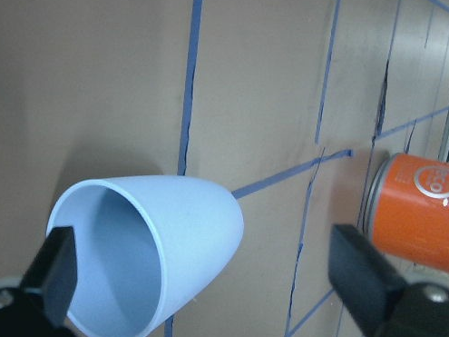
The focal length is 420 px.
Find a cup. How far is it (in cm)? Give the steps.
Position in the image: (157, 236)
Endpoints: (133, 176), (167, 317)
Size in pixels = √((167 - 133)² + (317 - 176)²) = 145 px
Actual size ≈ 6.7 cm
Depth = focal length × actual size / size in pixels = 420 × 6.7 / 145 = 19.4 cm
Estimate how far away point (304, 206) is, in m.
0.501
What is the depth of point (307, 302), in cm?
58.4
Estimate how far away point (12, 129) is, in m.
0.201
